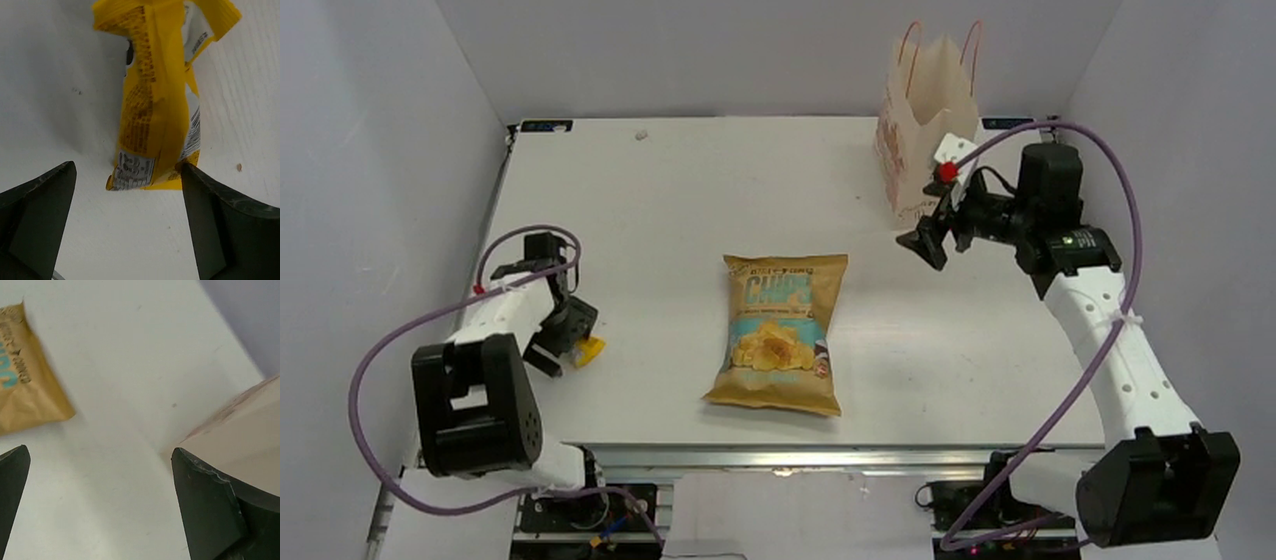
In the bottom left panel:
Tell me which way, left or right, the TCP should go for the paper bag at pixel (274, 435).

Right

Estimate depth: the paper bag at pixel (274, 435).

22.2 cm

